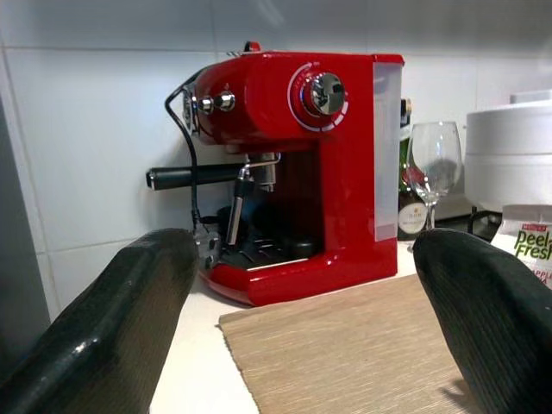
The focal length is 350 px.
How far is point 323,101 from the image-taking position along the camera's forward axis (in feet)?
1.204

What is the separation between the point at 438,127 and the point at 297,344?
379 millimetres

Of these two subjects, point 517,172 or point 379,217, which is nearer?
point 379,217

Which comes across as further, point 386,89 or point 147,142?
point 147,142

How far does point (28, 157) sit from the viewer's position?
1.576 feet

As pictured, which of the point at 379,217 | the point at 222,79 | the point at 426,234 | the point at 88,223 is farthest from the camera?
the point at 88,223

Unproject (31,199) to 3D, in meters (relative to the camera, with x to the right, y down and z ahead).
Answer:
(-0.347, -0.011, 0.487)

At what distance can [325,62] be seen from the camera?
14.73 inches

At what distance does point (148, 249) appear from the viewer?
7.5cm

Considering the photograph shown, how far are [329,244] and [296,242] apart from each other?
0.134 ft

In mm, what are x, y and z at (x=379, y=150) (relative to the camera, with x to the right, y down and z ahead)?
(120, -69, 421)

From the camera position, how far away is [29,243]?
0.411 m

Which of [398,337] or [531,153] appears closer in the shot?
[398,337]

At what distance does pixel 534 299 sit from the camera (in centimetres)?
6.0

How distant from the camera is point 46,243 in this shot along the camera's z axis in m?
0.498

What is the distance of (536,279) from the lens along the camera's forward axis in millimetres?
65

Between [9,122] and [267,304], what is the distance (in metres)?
0.422

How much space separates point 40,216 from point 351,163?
1.429ft

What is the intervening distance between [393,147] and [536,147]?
253 mm

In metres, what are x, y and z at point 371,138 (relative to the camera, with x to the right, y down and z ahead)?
(0.109, -0.082, 0.413)

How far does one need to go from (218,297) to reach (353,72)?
0.304 m

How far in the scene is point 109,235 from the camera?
0.526 metres

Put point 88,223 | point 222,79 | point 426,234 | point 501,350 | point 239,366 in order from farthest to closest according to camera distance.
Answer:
point 88,223 > point 222,79 > point 239,366 > point 426,234 > point 501,350
